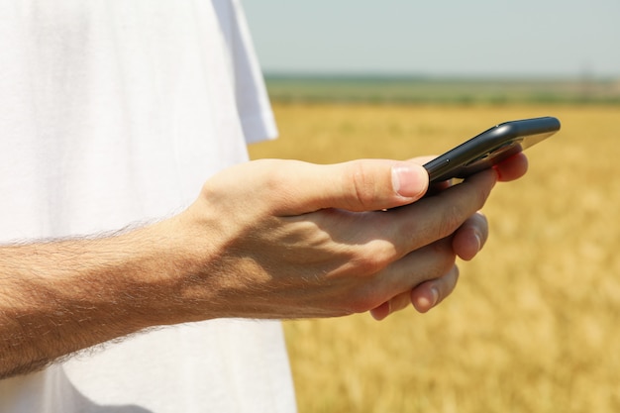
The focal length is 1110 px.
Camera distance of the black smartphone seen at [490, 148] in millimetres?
528
